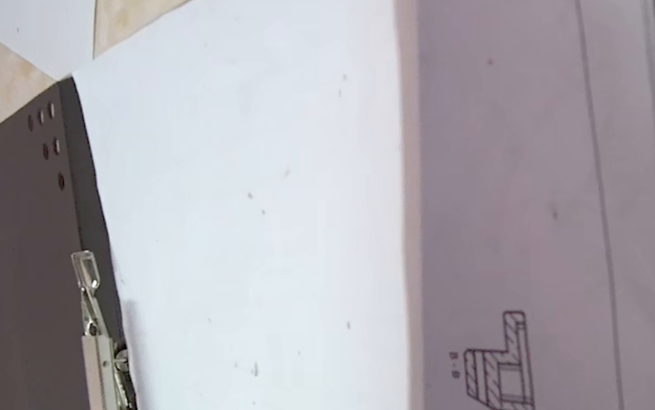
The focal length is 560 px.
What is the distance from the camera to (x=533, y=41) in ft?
0.355

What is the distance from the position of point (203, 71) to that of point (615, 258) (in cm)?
14.4

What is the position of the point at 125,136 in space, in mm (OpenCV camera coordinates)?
(-75, -23, 238)

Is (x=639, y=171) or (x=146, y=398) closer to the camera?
(x=639, y=171)

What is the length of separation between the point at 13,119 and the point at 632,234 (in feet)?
1.043

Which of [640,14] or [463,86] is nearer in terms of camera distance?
[640,14]

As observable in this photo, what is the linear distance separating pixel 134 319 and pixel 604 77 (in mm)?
205

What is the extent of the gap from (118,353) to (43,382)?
11.0 cm

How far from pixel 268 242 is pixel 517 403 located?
89 millimetres

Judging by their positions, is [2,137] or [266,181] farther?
[2,137]

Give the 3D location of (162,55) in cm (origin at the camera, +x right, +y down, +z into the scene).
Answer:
(-5.5, -4.7, 21.5)

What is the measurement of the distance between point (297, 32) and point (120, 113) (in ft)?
0.352

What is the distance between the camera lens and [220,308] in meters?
0.194

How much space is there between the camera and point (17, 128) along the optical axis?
1.054 ft

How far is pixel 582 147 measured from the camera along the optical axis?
0.101 meters

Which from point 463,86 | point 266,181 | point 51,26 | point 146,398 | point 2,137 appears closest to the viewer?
point 463,86

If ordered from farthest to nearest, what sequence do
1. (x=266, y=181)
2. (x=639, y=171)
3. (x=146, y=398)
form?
(x=146, y=398)
(x=266, y=181)
(x=639, y=171)

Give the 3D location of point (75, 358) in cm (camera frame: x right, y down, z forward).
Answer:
(-12.0, 7.2, 29.1)

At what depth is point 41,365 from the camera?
12.89 inches

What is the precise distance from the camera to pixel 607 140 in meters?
0.097

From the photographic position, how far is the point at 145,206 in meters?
0.229

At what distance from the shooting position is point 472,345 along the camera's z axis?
12.1 cm

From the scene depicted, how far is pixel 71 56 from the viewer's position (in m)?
0.275
